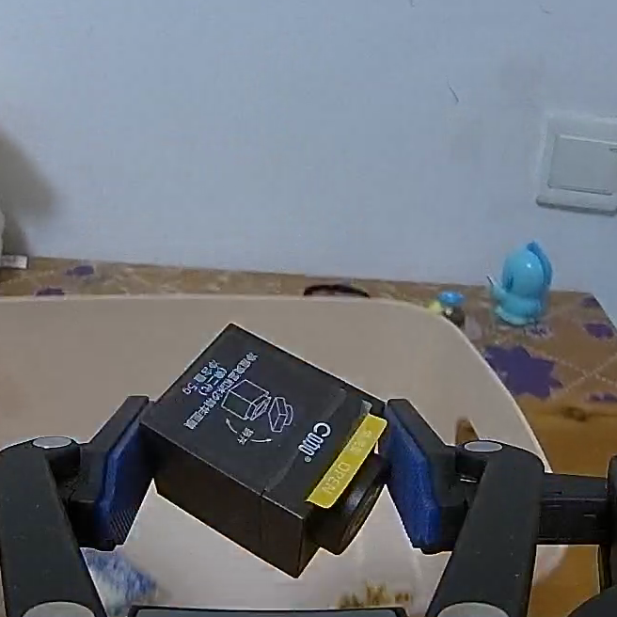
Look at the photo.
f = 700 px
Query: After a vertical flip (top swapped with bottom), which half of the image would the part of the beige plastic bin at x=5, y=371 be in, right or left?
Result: Left.
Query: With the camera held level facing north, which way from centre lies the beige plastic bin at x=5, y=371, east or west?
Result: West.
